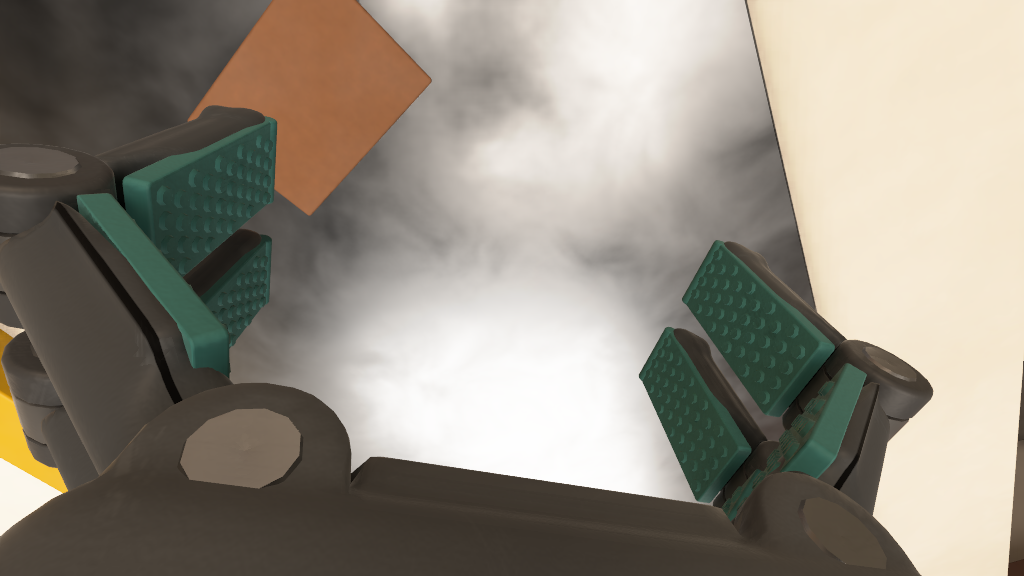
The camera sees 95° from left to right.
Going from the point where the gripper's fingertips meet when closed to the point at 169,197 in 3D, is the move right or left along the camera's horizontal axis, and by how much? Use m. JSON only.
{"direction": "left", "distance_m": 0.046}

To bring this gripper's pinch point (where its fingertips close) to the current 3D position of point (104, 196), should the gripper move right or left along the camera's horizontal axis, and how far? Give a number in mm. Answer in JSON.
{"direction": "left", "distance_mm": 47}

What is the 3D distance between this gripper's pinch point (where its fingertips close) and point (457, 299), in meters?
0.17

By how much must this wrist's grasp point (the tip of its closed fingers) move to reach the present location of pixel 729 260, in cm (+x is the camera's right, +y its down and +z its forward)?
(6.2, -0.2, -0.9)

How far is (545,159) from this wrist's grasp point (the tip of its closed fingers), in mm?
140

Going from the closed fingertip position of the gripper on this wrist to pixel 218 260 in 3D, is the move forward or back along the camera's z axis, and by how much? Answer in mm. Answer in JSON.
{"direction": "back", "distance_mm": 25}

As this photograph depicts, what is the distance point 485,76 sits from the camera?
229 mm

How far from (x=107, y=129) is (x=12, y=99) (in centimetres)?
3.9

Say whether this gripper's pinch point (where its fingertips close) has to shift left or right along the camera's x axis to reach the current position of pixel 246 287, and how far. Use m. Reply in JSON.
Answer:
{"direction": "left", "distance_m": 0.057}

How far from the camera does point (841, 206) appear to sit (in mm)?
290

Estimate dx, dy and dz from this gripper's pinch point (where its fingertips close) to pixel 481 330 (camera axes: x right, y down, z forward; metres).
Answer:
(-0.014, 0.033, 0.178)

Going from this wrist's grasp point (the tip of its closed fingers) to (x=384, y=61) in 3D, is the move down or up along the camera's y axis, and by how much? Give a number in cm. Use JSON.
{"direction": "up", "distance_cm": 10.1}

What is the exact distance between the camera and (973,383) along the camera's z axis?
380mm

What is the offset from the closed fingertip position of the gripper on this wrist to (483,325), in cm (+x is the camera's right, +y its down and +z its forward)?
(-1.2, 2.9, 17.6)

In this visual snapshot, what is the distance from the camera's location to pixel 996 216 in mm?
301

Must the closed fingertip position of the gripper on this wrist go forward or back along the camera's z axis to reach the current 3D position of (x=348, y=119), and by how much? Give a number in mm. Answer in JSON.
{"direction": "forward", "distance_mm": 103}

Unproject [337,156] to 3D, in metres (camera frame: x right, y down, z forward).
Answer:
(-0.089, -0.067, 0.241)

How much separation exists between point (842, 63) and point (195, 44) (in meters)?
0.32

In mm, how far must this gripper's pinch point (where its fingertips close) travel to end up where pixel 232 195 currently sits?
62

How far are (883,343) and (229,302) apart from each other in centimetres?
42.2
